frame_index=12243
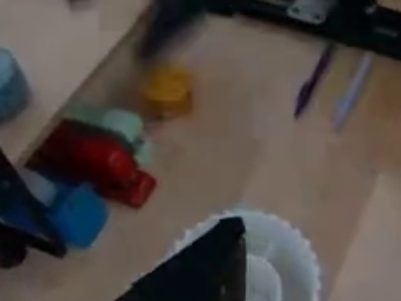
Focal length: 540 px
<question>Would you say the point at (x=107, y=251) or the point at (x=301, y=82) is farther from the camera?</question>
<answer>the point at (x=301, y=82)</answer>
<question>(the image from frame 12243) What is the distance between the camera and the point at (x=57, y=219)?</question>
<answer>21.9 inches</answer>
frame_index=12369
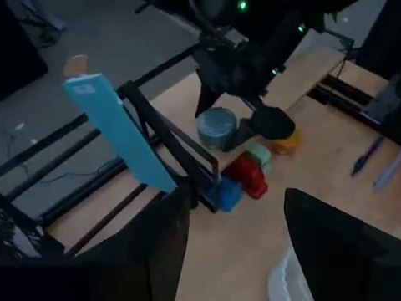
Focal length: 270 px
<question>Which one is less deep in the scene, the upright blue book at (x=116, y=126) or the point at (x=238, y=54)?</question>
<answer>the point at (x=238, y=54)</answer>
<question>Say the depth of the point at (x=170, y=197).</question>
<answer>3.7 inches</answer>
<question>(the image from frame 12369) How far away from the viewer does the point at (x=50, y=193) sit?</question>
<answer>55.3 inches</answer>
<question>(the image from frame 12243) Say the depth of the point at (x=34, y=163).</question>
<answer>25.2 inches</answer>
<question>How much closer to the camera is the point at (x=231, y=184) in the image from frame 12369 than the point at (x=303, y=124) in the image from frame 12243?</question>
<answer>5.4 inches</answer>
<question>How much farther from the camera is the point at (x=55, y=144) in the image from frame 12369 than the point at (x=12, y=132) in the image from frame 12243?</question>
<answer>44.2 inches</answer>
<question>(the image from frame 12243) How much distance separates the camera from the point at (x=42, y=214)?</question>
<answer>20.8 inches</answer>
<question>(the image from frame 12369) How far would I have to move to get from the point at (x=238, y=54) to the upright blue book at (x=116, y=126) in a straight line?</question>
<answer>7.9 inches</answer>
